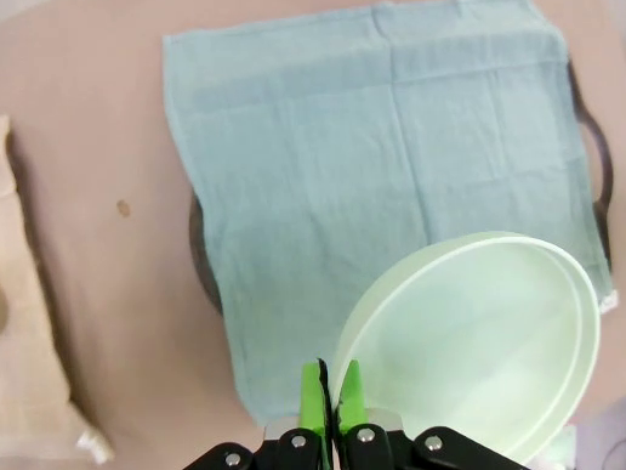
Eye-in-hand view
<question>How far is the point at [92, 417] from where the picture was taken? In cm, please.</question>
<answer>37.0 cm</answer>
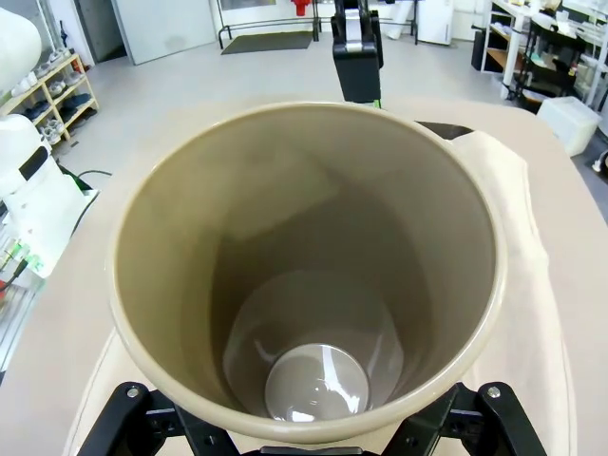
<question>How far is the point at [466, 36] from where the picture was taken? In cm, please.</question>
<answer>297.9 cm</answer>
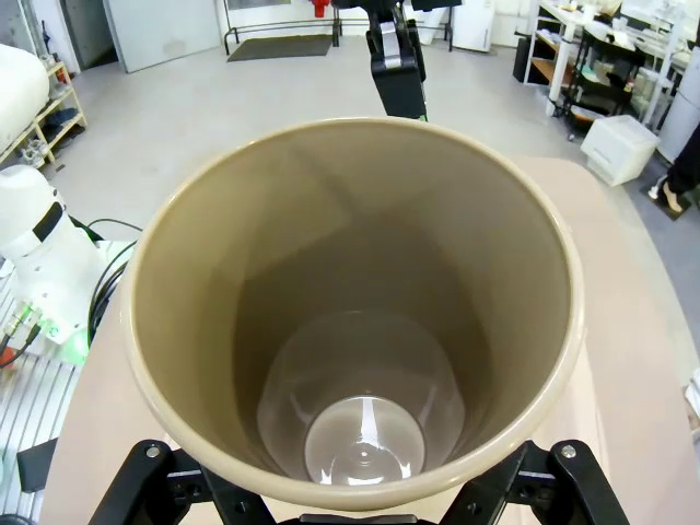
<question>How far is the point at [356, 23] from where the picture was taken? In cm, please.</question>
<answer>316.9 cm</answer>
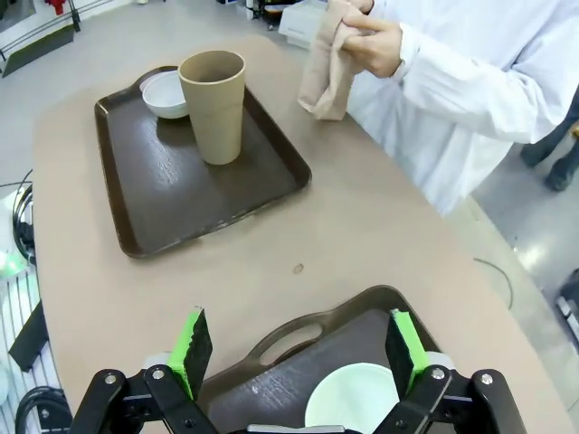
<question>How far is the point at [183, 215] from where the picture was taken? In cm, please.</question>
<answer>44.5 cm</answer>
